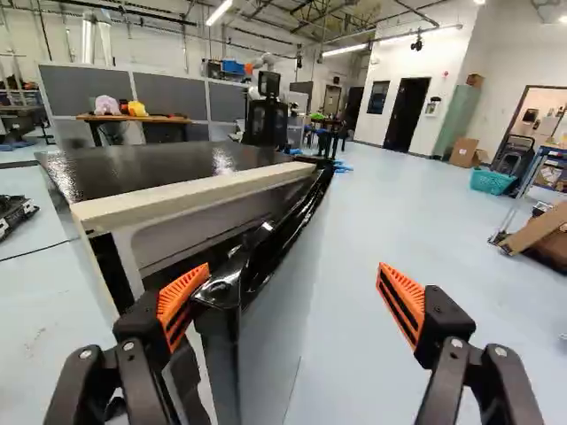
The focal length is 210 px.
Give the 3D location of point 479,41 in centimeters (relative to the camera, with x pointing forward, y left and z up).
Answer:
(494.0, -457.2, 439.0)

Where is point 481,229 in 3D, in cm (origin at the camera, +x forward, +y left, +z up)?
(222.0, -200.9, -9.4)

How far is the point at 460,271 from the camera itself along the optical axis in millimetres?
1533

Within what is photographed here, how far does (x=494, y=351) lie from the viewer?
0.325 ft

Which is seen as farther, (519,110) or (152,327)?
(519,110)

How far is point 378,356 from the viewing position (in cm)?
88.9

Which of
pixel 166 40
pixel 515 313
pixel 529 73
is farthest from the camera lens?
pixel 166 40

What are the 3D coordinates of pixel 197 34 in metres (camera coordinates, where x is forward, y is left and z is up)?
(6.229, 2.854, 5.609)

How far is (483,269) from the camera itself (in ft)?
5.191

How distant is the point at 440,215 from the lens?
2429 millimetres

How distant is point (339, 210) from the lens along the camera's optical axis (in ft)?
7.359

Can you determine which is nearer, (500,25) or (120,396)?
(120,396)

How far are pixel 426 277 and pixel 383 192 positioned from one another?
1760 mm

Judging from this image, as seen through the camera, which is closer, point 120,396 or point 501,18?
point 120,396

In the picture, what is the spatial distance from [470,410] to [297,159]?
109.7cm

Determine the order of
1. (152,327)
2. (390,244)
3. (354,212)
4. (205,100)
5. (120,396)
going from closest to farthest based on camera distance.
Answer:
(152,327) → (120,396) → (390,244) → (354,212) → (205,100)

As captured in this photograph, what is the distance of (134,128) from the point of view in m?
2.604

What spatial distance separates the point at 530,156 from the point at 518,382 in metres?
5.057

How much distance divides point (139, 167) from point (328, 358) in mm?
912

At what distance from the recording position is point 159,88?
99.05 inches

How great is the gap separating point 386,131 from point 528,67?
340.2 cm

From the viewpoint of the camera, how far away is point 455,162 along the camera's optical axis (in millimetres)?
5372

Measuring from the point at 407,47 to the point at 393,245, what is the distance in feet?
23.538
